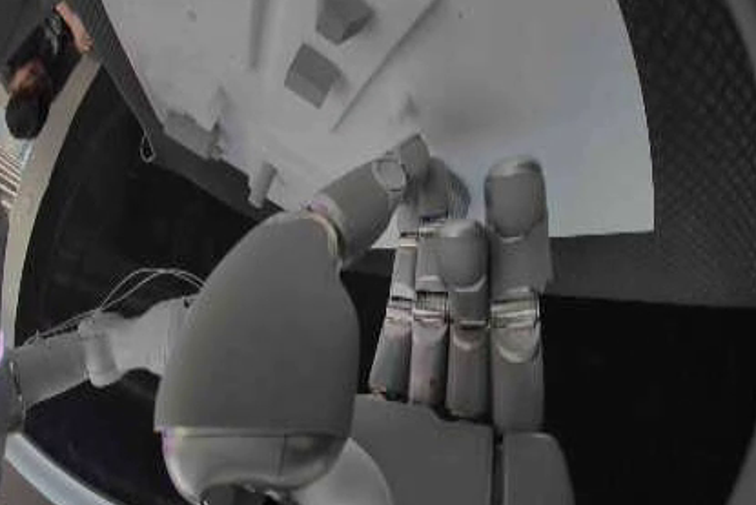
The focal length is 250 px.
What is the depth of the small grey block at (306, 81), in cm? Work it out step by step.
Real size ≈ 1.9 cm
Opposite edges: (298, 95), (323, 57)
Size in pixels = √((323 - 298)² + (95 - 57)²) = 45 px
Distance from the camera = focal length · real size / size in pixels = 250 · 1.9 / 45 = 10.6 cm
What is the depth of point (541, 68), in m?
0.073
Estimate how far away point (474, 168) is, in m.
0.141
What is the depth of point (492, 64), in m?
0.083
